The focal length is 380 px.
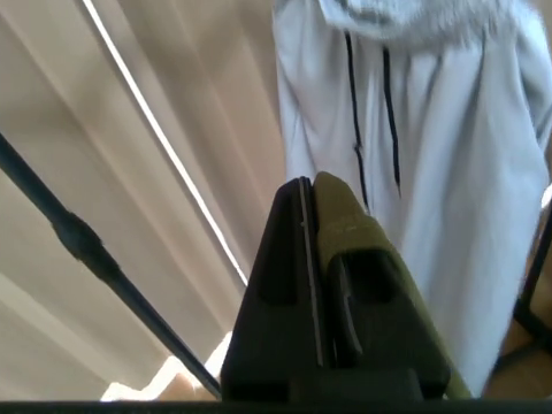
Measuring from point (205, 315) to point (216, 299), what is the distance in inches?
2.76

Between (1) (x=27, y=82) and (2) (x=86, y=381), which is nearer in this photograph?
(1) (x=27, y=82)

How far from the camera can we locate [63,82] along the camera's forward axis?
0.50 metres

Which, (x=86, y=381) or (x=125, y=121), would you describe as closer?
(x=125, y=121)

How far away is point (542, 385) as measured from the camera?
860 mm

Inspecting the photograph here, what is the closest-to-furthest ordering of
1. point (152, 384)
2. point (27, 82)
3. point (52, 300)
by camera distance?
point (27, 82) < point (52, 300) < point (152, 384)

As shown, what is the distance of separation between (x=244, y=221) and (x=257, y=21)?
373 mm

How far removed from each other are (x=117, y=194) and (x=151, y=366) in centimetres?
53.2

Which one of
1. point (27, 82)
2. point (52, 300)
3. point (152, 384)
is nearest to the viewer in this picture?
point (27, 82)

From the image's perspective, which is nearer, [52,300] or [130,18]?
[130,18]

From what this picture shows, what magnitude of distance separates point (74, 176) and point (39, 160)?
5.2cm

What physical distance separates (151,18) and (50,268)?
471 mm

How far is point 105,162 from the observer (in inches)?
23.24

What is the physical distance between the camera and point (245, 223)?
76.8 cm

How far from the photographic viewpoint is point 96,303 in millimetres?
760

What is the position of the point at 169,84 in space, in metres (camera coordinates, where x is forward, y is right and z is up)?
(0.559, -0.159, 0.183)

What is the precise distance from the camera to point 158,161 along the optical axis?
61.5 centimetres

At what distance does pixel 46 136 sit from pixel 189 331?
56.2 cm

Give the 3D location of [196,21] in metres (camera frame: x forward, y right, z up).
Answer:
(0.522, -0.112, 0.260)

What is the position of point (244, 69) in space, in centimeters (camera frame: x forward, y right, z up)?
(58.3, -4.9, 21.5)

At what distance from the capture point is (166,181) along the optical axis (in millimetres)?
639

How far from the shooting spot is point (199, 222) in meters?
0.71

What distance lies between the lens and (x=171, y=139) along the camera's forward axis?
23.71 inches
